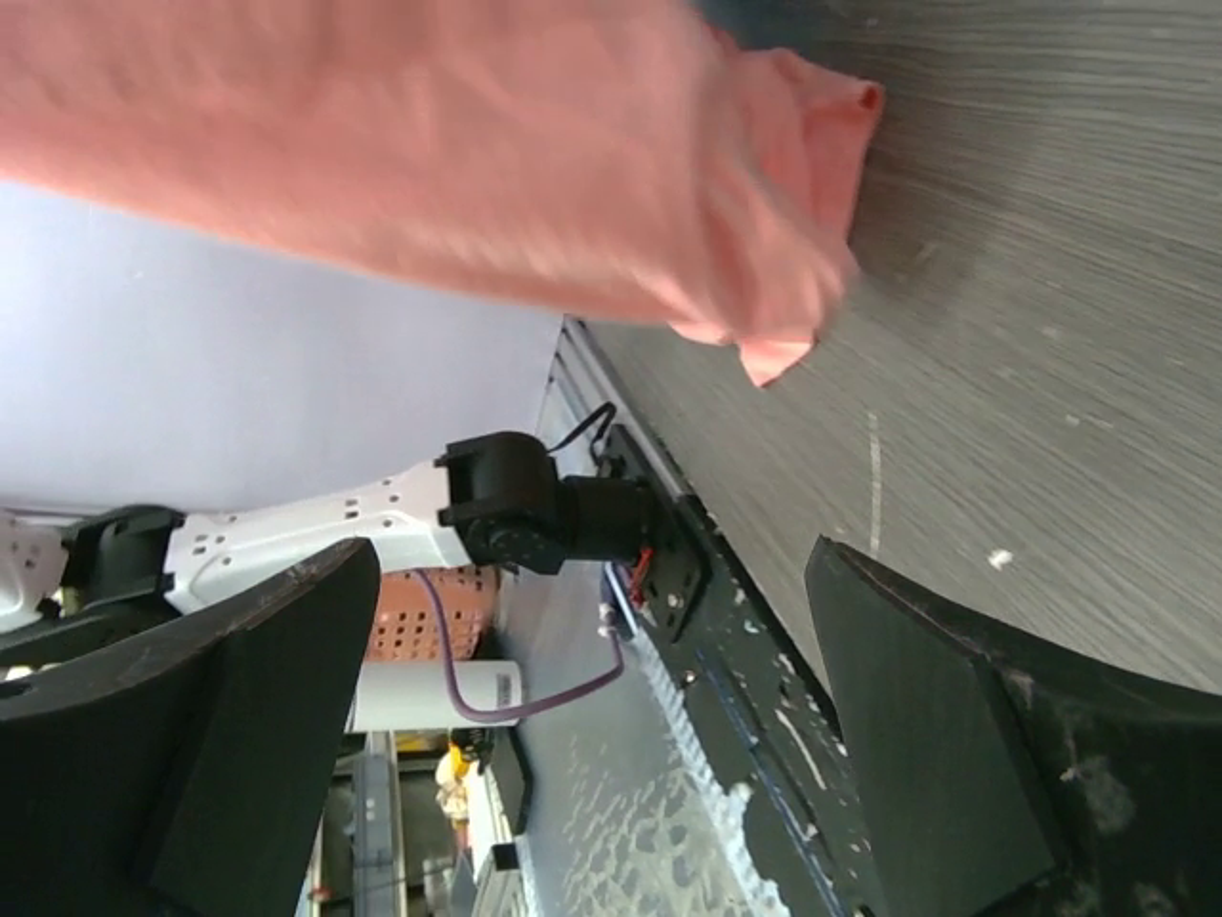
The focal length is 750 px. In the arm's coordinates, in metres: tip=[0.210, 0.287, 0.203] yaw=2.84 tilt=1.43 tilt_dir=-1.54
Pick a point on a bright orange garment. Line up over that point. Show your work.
Bright orange garment: at (583, 157)
Where the gripper would land: (1191, 609)
Gap right in the image ≈ -0.063 m
Gap up in the image ≈ 0.158 m
Image right, in the arm's axes = (cos(yaw), sin(yaw)) = (cos(2.84), sin(2.84)) = (-0.955, 0.297)
Image up, in the arm's axes = (-sin(yaw), cos(yaw)) = (-0.297, -0.955)
Move = gap right × image right + gap up × image up = -0.063 × (-0.955, 0.297) + 0.158 × (-0.297, -0.955) = (0.013, -0.170) m
New position = tip + move = (0.210, 0.287) + (0.013, -0.170) = (0.223, 0.117) m
Distance to move = √(0.013² + (-0.170)²) = 0.170 m
Lined up before moving (within 0.02 m)? 0.170 ≥ 0.02, so no
